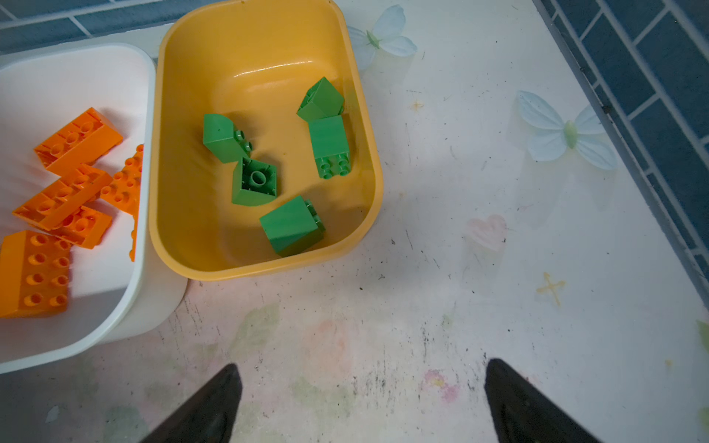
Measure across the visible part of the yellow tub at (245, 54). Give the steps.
True size ≈ 16.5 cm
Edges: (152, 150), (369, 120)
Apparent size = √((369 - 152)² + (150 - 120)²) = 219 px
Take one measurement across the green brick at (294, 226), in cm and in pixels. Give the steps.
True size ≈ 4.2 cm
Edges: (269, 241), (316, 214)
Apparent size = √((316 - 269)² + (241 - 214)²) = 54 px
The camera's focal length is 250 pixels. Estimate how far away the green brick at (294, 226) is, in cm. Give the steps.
Distance from the camera = focal length × true size / apparent size = 250 × 4.2 / 54 = 19.4 cm
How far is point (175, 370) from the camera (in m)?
0.205
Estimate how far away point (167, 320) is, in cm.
21.6
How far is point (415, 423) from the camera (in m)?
0.192
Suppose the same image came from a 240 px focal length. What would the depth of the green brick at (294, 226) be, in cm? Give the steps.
Distance from the camera = focal length × true size / apparent size = 240 × 4.2 / 54 = 18.7 cm
